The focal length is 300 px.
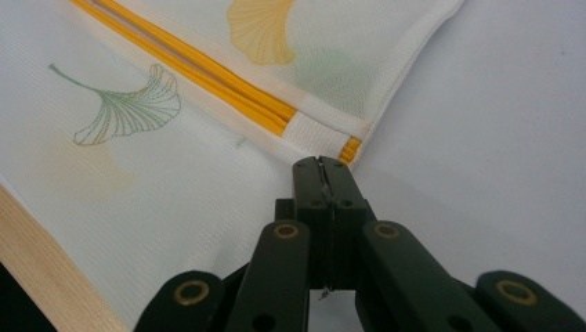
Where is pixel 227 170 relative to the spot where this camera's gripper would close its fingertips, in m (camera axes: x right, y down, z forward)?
(-0.036, -0.004, 0.013)

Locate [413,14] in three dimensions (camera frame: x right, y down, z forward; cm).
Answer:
(5.3, -6.6, 13.0)

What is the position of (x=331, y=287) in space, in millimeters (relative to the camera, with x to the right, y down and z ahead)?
(10, 30, 75)

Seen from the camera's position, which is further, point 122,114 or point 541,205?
point 122,114

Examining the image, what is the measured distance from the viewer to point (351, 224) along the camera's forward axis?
0.072m

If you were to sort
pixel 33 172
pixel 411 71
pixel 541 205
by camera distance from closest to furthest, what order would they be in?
1. pixel 541 205
2. pixel 411 71
3. pixel 33 172

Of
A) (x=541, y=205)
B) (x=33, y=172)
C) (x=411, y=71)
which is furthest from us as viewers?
(x=33, y=172)

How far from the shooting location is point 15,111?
0.502 ft

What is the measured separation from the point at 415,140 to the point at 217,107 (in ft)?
0.273

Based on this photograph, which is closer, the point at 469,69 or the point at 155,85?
the point at 469,69

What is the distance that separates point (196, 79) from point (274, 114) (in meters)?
0.043

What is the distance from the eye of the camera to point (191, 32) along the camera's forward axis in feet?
0.483

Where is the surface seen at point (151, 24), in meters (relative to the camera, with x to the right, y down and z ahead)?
(-0.073, -0.073, 0.154)

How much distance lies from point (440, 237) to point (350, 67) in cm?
7.4

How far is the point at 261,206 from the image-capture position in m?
0.102

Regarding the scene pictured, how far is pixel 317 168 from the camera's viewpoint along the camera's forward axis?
0.295ft

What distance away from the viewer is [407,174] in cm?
10.9

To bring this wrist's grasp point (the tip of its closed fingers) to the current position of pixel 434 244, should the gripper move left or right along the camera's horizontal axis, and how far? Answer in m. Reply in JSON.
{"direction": "right", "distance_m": 0.039}

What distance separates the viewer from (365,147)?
11.4cm

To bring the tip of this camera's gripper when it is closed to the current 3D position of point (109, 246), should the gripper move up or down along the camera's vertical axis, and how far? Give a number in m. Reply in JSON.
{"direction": "down", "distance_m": 0.027}

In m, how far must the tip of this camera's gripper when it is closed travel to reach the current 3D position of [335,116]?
0.025

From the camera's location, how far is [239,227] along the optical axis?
102 mm

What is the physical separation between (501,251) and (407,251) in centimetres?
6.0

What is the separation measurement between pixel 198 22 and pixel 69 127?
8.2 cm

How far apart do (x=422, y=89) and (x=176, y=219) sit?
0.113 meters

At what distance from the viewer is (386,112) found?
0.117 m
